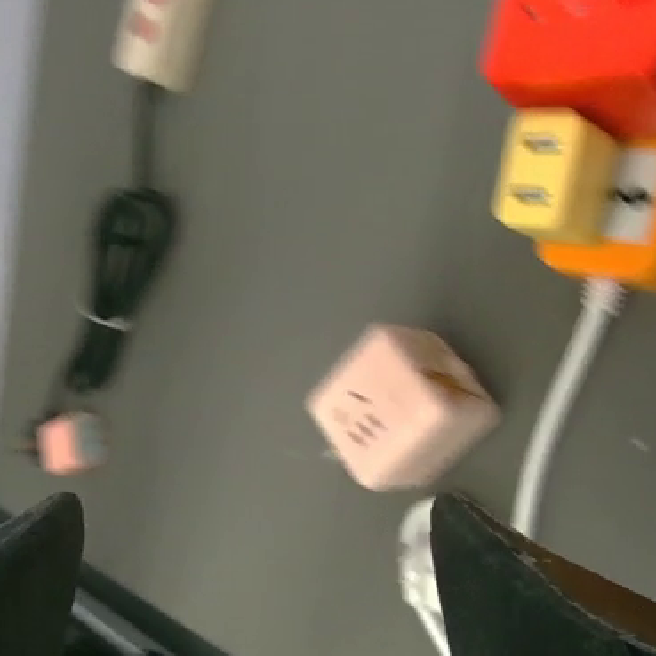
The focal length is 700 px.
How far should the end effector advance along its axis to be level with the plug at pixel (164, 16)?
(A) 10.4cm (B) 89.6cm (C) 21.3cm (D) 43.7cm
D
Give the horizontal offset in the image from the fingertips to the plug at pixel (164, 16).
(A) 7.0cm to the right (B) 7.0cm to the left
B
